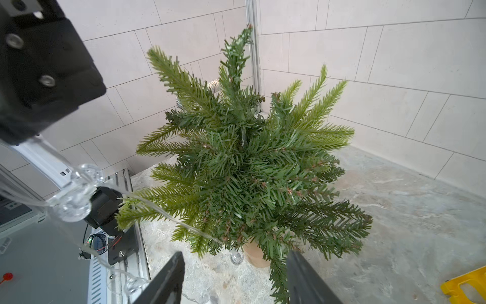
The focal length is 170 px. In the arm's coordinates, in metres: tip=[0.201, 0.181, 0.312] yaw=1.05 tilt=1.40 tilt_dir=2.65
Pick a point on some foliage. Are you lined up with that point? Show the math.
Foliage: pixel (245, 187)
Where the gripper would land if lowered straight down: below the image
Gap right in the image ≈ 0.004 m
Gap up in the image ≈ 0.087 m
Image right, in the arm's axes = (cos(yaw), sin(yaw)) = (cos(1.05), sin(1.05)) = (0.498, 0.867)
Image up, in the arm's axes = (-sin(yaw), cos(yaw)) = (-0.867, 0.498)
Move = gap right * image right + gap up * image up = 0.004 * (0.498, 0.867) + 0.087 * (-0.867, 0.498) = (-0.073, 0.047) m
Target = tip + move = (0.201, 0.181) + (-0.073, 0.047) = (0.128, 0.228) m
Length of the move = sqrt((-0.073)^2 + 0.047^2) = 0.087 m
Lined up (within 0.02 m)? 0.087 >= 0.02, so no
